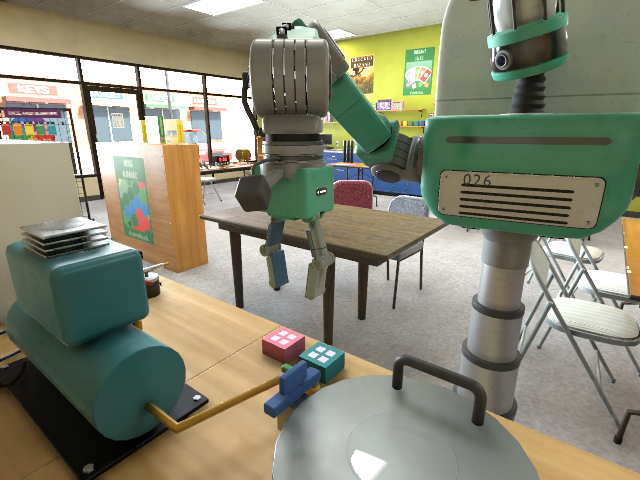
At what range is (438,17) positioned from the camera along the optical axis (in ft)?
21.460

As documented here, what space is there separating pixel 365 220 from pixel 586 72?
1.746 meters

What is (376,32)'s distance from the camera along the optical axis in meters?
7.539

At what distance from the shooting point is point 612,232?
16.438ft

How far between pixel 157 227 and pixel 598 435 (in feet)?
11.733

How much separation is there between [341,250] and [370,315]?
38.35 inches

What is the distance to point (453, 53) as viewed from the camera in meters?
0.929

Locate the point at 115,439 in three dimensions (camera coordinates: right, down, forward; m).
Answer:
(-0.288, 0.281, 0.523)

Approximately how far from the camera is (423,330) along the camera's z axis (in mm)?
2565

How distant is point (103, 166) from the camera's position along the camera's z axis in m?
4.000

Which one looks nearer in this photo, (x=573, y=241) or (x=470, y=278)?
(x=573, y=241)

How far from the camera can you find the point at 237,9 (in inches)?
239.57

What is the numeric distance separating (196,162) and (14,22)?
202.16 inches

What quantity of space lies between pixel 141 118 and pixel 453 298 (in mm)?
7353

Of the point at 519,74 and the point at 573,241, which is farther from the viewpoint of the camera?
the point at 573,241

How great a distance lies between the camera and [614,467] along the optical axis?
0.517 meters

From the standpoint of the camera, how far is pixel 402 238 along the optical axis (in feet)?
6.896

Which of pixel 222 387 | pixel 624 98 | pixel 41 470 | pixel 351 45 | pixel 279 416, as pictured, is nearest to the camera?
pixel 279 416

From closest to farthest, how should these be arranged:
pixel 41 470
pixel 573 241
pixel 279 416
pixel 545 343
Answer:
pixel 279 416 < pixel 41 470 < pixel 573 241 < pixel 545 343

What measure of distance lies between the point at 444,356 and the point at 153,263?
9.704 feet

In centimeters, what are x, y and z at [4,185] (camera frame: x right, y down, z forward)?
(-72.6, -12.5, 85.4)

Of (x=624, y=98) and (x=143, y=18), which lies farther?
(x=143, y=18)

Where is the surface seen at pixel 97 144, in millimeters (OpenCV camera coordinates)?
(-2380, -1021, 3968)
